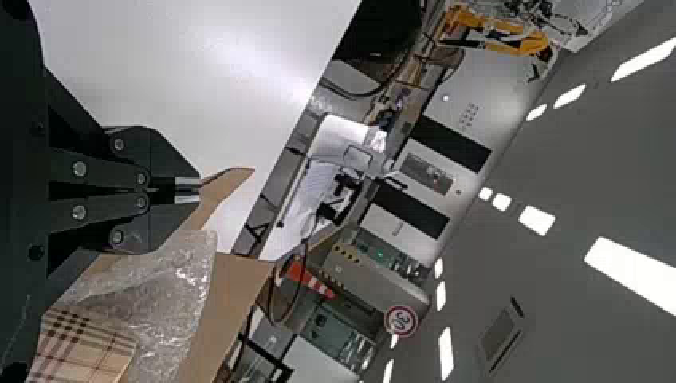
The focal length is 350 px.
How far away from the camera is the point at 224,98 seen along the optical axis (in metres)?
0.371

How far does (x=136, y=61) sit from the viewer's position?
0.855 feet

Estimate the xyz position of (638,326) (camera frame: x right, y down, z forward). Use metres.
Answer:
(1.942, 0.882, 2.214)

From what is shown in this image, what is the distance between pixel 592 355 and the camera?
8.056 ft

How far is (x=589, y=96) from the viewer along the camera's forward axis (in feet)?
18.197

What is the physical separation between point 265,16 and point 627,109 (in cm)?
520.7

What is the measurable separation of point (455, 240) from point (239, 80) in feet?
31.481

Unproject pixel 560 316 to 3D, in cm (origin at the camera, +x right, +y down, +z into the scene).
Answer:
(198.5, 113.3, 305.7)

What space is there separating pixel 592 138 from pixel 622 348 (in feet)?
10.936

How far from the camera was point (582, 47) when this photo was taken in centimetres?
693.7

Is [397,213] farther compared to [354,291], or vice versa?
[397,213]

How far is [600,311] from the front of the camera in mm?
2620

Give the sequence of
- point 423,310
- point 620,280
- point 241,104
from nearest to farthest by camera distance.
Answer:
point 241,104 < point 620,280 < point 423,310

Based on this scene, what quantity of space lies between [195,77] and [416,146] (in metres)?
10.044

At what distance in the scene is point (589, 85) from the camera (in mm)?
5850

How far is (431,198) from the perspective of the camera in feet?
32.736

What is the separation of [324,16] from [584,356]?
3115 millimetres

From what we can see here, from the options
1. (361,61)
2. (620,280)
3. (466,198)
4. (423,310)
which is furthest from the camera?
(466,198)

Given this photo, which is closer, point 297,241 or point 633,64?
point 297,241

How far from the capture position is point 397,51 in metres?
1.119

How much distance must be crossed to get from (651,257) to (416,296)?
590.6 centimetres

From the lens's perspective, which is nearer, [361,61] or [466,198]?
[361,61]

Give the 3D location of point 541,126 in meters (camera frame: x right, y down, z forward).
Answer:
(4.352, -1.361, 7.355)
